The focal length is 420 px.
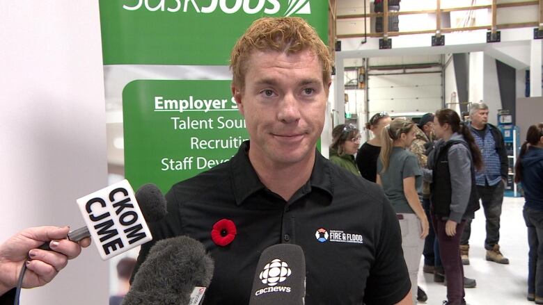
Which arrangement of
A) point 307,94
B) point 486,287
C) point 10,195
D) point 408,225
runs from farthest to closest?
point 486,287 > point 408,225 > point 10,195 > point 307,94

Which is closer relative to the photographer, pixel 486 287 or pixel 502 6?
pixel 486 287

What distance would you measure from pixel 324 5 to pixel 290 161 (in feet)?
3.76

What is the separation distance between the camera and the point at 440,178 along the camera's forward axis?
11.7 feet

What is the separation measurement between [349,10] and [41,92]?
425 inches

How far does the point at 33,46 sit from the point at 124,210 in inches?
41.8

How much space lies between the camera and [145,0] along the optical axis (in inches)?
70.7

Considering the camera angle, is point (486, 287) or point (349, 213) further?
point (486, 287)

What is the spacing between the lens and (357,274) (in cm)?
106

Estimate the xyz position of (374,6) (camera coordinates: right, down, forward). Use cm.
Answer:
(264, -373, 1065)

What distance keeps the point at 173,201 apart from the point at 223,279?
9.9 inches

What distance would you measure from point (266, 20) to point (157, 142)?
3.24 ft

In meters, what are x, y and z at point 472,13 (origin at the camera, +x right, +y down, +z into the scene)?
(5.13, -3.56, 10.66)

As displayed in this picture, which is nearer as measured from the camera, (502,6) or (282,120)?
(282,120)

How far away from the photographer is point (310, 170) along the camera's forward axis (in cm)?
116

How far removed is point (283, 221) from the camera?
1.06 meters

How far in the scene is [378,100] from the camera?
19000 mm

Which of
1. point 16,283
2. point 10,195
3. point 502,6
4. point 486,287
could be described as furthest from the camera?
point 502,6

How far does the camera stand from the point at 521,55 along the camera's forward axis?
987 cm

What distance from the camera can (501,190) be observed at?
5035mm

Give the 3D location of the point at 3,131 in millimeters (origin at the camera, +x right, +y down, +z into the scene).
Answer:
(-885, -69, 1376)

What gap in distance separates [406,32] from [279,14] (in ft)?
29.8

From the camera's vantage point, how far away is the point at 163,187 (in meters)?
1.90
